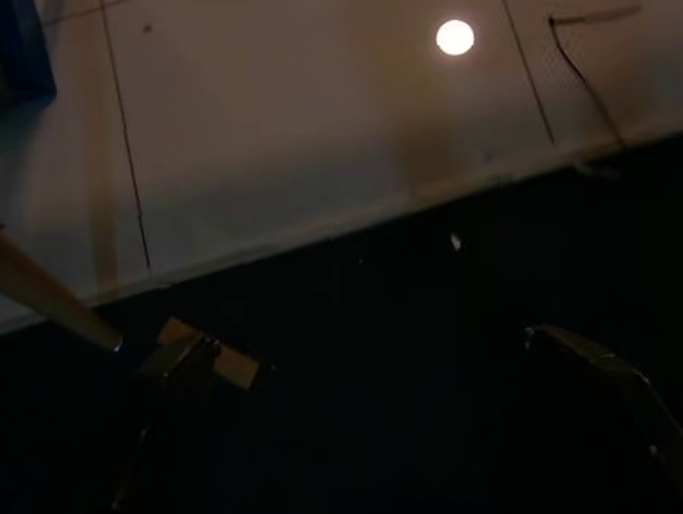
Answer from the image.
What distance separates the small cardboard scrap at (x=236, y=369) from the camera? Measure in centimetres.
Estimated at 70.7 cm.
What is the distance between the camera and the spot at (x=398, y=105)? Measure in centimetres.
Approximately 75.6 cm.
Camera-to-spot at (x=12, y=191) range? Measure in centimetres.
Approximately 81.3 cm.
In this picture, how far from the camera is the spot at (x=84, y=130)? Measure in centimetres.
Roughly 81.9 cm.
Distance from camera to the spot at (x=606, y=162): does it exceed 40 cm? Answer yes or no.
yes
How far away from the viewer does the spot at (x=108, y=338) sit? Measure in centimetres.
The depth is 67.5 cm.
Does the spot at (x=621, y=28) lie beyond 40 cm of the camera? Answer yes or no.
yes
